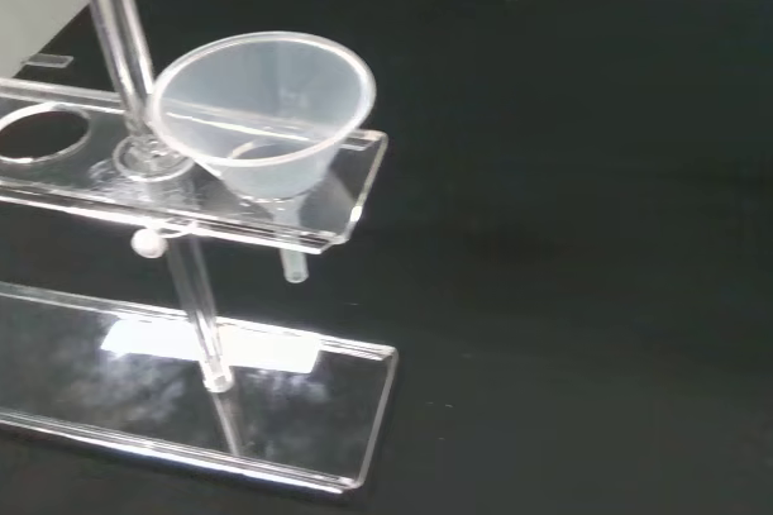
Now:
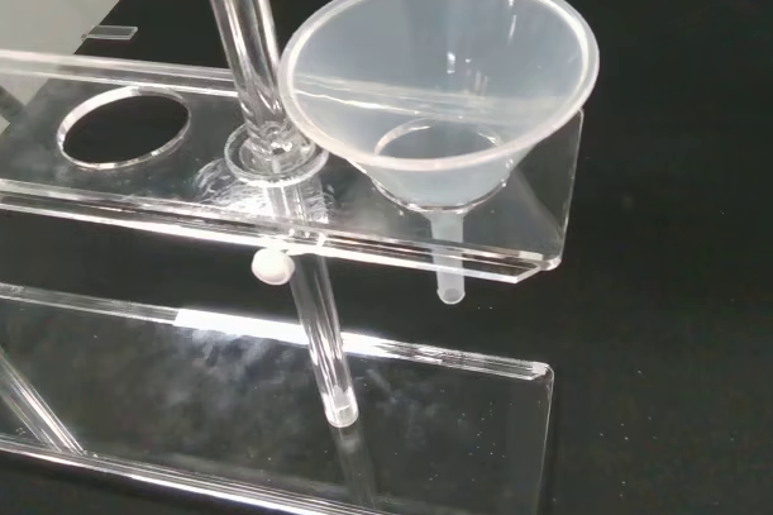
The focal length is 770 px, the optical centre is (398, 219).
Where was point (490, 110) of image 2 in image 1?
[312, 132]
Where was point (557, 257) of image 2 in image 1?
[344, 234]
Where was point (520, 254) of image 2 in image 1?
[320, 232]
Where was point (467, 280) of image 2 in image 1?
[338, 279]
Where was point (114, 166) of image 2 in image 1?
[29, 161]
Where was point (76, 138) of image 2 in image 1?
[3, 141]
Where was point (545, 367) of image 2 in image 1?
[392, 349]
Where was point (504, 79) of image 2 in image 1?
[321, 110]
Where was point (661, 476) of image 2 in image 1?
[469, 432]
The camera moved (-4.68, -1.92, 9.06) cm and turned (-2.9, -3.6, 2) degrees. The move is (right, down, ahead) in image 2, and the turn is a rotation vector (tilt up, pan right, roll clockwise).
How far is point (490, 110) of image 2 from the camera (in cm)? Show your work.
Match in image 1: (312, 132)
Lens distortion: small
With the camera's turn undone = (312, 132) rotated by (2.9, 3.6, -2) degrees = (357, 95)
Shift in x = 357 − 490 = -133 px
Pixels from centre = 357 − 398 = -41 px
Depth = (focal length × move right − pixels from centre × move ahead) / shift = (770 × (-4.68) − (-41) × 9.06) / (-133) = (-3603.6 − (-371.46)) / (-133) = -3232.14 / (-133) = 24.3 cm
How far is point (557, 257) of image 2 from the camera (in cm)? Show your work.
Match in image 1: (344, 234)
Lens distortion: small
With the camera's turn undone = (344, 234) rotated by (2.9, 3.6, -2) degrees = (392, 196)
Shift in x = 392 − 557 = -165 px
Pixels from centre = 392 − 398 = -6 px
Depth = (focal length × move right − pixels from centre × move ahead) / shift = (770 × (-4.68) − (-6) × 9.06) / (-165) = (-3603.6 − (-54.36)) / (-165) = -3549.24 / (-165) = 21.5 cm
